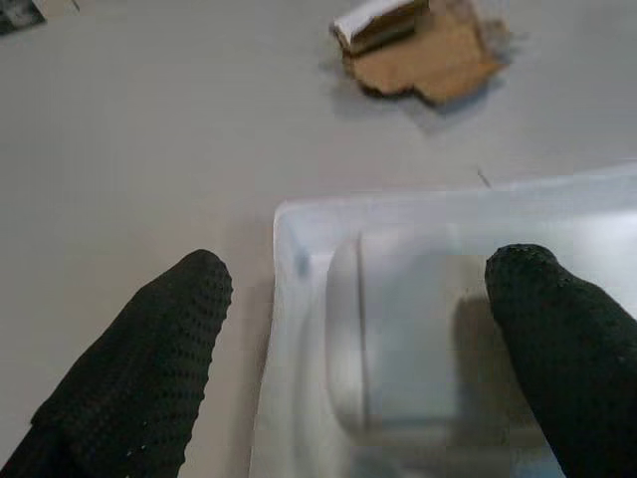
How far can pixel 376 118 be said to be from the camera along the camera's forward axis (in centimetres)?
22.2

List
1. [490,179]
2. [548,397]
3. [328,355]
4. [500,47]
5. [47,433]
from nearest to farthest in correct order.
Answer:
1. [47,433]
2. [548,397]
3. [328,355]
4. [490,179]
5. [500,47]

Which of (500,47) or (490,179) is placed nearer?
(490,179)

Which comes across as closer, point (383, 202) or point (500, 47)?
point (383, 202)

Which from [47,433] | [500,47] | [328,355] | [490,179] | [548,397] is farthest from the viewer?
[500,47]

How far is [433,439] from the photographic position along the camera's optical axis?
0.292 ft

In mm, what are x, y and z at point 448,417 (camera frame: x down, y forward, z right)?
(39, 90, 28)

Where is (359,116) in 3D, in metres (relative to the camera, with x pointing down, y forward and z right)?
(-0.070, 0.224, 0.020)

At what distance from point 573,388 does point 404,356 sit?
0.04m

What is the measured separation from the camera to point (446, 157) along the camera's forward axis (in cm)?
19.2

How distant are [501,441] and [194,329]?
0.221 feet

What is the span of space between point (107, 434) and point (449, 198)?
0.332ft

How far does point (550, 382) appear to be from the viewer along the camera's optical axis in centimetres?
7.3

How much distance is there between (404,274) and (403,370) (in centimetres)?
2.8

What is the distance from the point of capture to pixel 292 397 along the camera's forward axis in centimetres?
10.0

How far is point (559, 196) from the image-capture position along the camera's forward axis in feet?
0.41

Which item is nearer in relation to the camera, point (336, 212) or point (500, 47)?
point (336, 212)

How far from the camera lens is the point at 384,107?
0.23m

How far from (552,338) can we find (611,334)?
0.01 meters

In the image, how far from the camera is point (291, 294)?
0.386 ft

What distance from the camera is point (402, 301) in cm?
10.9

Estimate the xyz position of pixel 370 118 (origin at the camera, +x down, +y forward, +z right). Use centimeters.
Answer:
(-6.8, 22.2, 2.6)
